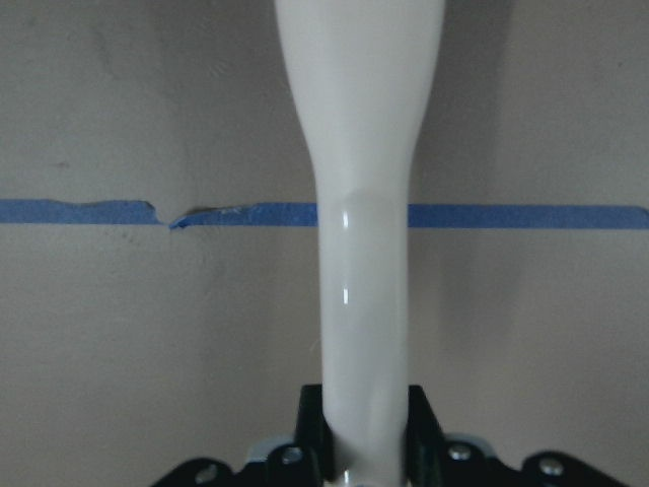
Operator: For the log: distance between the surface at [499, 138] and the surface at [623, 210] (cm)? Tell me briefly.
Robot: That's roughly 6.0cm.
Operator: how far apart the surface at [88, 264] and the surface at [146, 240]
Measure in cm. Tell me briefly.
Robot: It's about 2.7cm.
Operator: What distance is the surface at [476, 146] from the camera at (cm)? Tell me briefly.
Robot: 16.8cm from the camera.
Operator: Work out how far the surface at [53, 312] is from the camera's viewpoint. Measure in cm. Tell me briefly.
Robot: Around 20.0cm.
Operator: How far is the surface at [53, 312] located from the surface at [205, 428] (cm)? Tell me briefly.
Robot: I'd say 9.0cm.
